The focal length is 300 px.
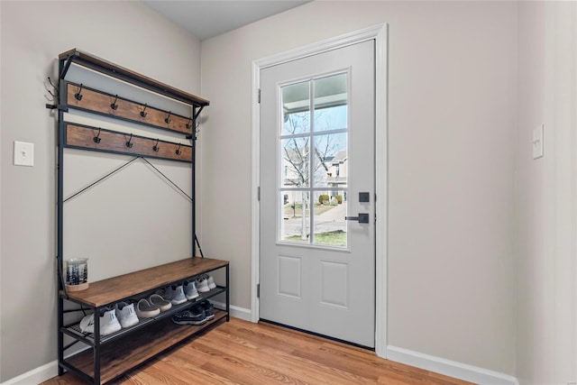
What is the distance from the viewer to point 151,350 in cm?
188

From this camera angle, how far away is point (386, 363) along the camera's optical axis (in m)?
1.84

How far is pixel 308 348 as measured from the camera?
2012 millimetres

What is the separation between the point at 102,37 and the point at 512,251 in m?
2.81

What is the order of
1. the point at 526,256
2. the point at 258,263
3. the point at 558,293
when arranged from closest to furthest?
the point at 558,293 < the point at 526,256 < the point at 258,263

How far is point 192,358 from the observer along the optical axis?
74.1 inches

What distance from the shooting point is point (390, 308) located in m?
1.90

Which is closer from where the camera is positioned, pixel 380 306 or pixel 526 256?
pixel 526 256

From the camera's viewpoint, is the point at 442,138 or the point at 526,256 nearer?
the point at 526,256

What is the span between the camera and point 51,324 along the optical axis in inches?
67.3

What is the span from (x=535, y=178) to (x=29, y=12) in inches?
105

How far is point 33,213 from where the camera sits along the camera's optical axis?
163cm

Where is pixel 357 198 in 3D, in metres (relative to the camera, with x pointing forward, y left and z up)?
(2.02, -0.47, -0.04)

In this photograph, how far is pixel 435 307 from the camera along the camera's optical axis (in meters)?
1.77

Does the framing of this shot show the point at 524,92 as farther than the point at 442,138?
No

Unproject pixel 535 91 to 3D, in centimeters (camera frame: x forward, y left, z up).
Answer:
(129, -107, 44)

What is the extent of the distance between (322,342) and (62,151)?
205 centimetres

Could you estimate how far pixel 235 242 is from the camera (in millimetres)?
2539

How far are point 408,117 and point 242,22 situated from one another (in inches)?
62.6

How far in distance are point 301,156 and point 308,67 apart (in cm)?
66

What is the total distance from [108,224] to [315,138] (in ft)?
5.10

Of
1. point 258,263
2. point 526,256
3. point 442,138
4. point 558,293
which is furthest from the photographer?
point 258,263

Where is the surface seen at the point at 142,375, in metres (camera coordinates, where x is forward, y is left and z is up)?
(1.70, 0.83, -1.05)
